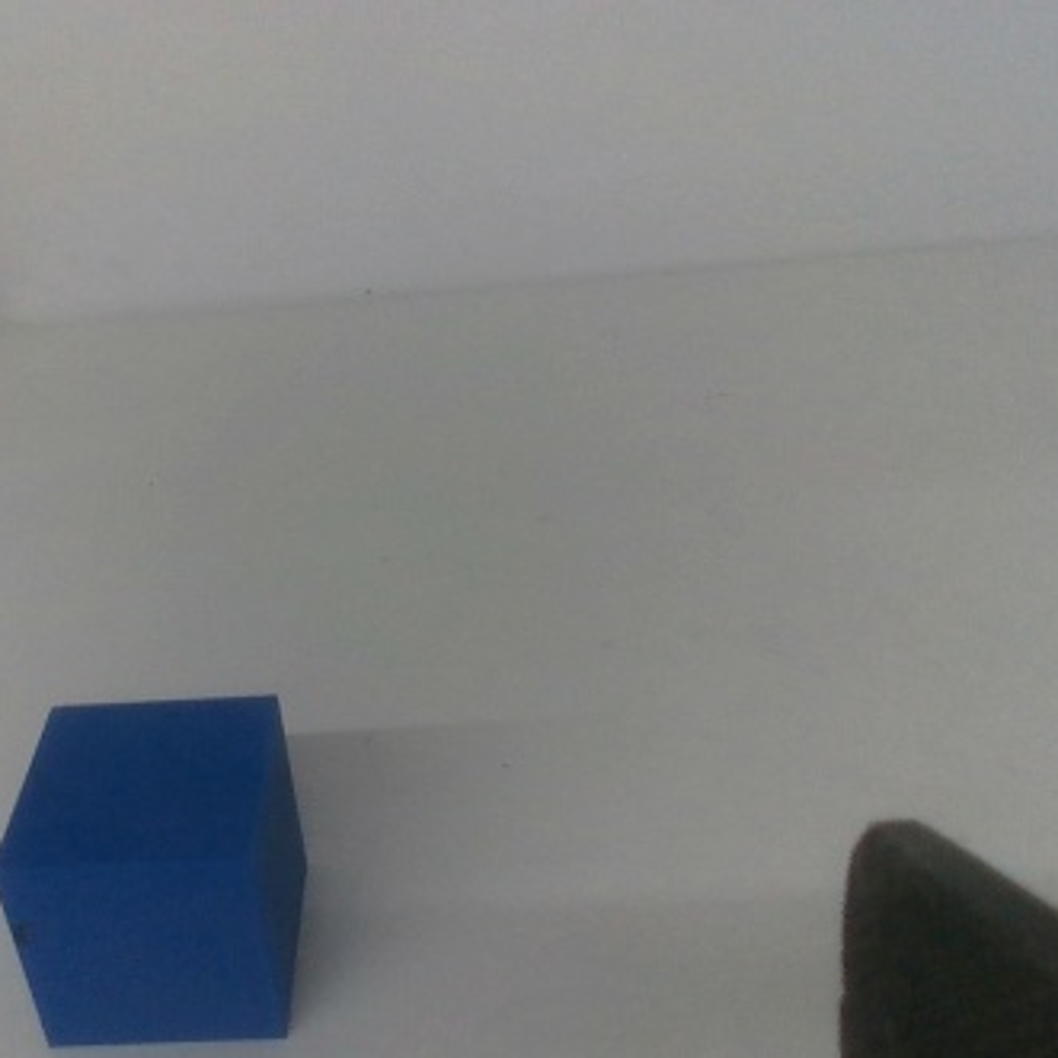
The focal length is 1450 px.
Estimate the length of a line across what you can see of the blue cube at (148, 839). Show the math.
True size: about 6.4 cm
Opposite edges: (143, 705), (157, 1040)
Size in pixels = sqrt((157 - 143)^2 + (1040 - 705)^2) = 335 px
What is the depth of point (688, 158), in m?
0.573
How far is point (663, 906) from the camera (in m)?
0.303
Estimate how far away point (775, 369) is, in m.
0.513
